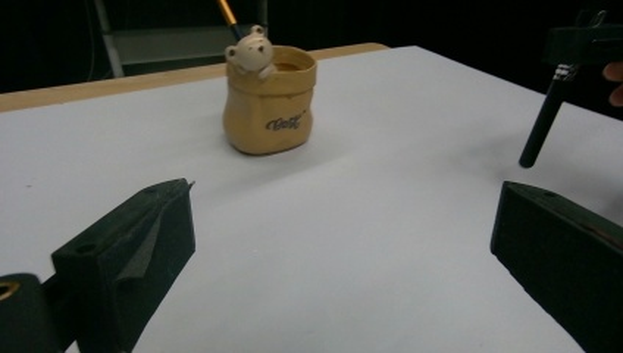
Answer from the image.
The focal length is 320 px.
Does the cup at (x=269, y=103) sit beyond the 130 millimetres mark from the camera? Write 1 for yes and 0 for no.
1

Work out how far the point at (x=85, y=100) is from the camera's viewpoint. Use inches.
Maybe 13.4 inches.

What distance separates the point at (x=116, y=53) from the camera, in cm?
About 143.2 centimetres.

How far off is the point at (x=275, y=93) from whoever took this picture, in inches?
About 10.1 inches from the camera.

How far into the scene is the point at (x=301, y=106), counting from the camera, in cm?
Close to 27.8 centimetres.

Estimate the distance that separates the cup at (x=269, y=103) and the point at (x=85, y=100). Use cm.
Just about 22.6 centimetres.

